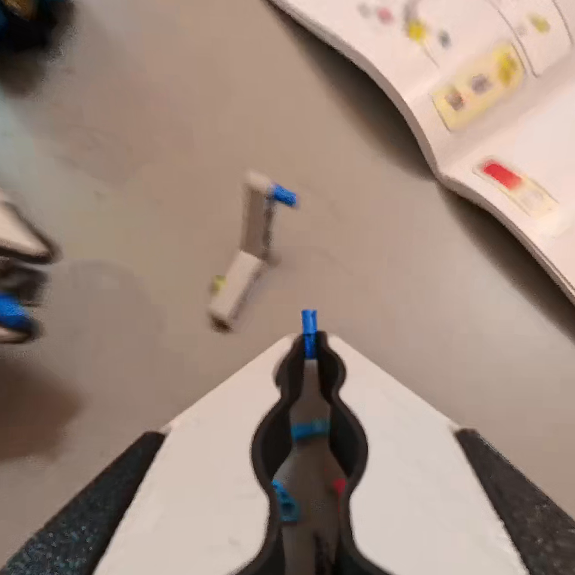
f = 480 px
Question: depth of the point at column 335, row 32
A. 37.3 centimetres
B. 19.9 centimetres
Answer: B

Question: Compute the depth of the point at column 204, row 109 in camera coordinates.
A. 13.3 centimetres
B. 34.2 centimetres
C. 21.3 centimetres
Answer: C

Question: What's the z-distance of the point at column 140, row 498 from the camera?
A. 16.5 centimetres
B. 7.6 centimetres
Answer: B

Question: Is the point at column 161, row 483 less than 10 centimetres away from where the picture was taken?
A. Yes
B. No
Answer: A

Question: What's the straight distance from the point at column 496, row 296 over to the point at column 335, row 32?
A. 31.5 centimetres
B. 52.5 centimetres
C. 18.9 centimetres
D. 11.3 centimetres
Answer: D

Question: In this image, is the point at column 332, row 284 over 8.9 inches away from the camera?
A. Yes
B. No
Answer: B

